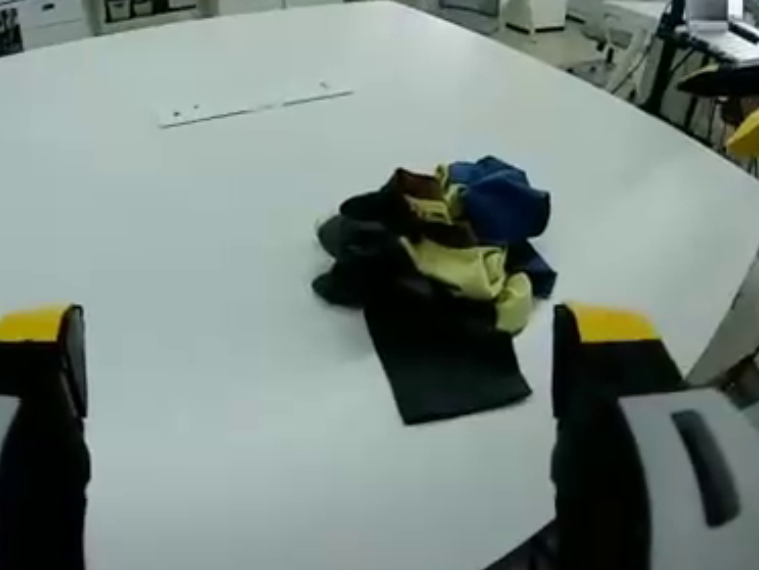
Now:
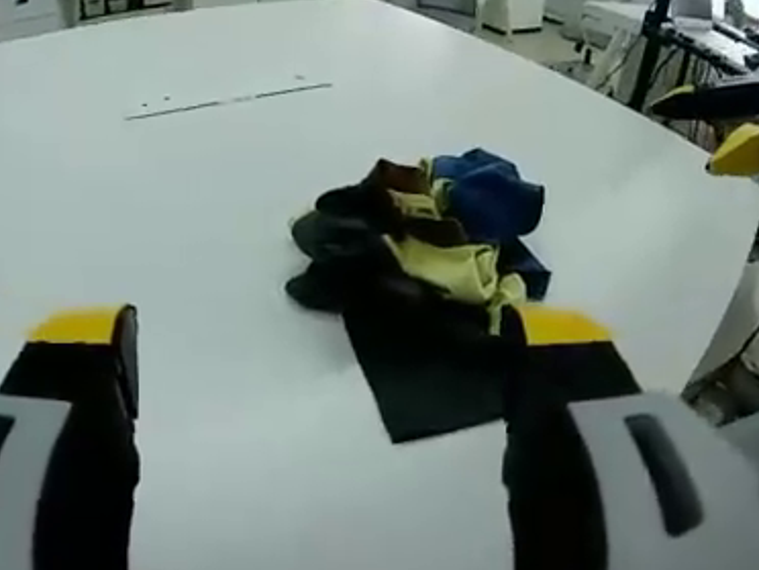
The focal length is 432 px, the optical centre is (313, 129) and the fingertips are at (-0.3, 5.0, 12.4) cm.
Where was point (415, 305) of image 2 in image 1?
[428, 301]
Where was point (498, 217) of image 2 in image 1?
[506, 221]
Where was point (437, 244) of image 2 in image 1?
[450, 245]
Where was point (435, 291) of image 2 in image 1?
[446, 288]
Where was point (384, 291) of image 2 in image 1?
[400, 288]
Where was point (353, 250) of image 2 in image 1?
[373, 251]
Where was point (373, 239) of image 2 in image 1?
[391, 241]
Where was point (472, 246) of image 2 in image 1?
[481, 247]
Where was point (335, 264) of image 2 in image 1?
[356, 264]
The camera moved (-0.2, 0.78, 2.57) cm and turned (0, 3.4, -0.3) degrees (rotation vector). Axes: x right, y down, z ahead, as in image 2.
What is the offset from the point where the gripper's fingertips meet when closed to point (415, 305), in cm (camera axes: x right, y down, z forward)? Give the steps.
Match in image 1: (428, 301)
Lens distortion: too large to triangulate
Depth by eye: about 23.9 cm
Right of the camera: about 6.1 cm
Down from the camera: about 10.6 cm
From the fingertips = (right, down, depth) - fingertips = (6.1, 10.6, 23.9) - (-0.3, 5.0, 12.4) = (6.4, 5.6, 11.5) cm
Between the fingers? no
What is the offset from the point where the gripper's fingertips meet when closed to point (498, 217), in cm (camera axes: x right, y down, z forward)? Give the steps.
Match in image 1: (506, 221)
Lens distortion: too large to triangulate
Depth by eye: about 29.0 cm
Right of the camera: about 13.6 cm
Down from the camera: about 6.4 cm
From the fingertips = (right, down, depth) - fingertips = (13.6, 6.4, 29.0) - (-0.3, 5.0, 12.4) = (13.9, 1.4, 16.6) cm
Between the fingers? no
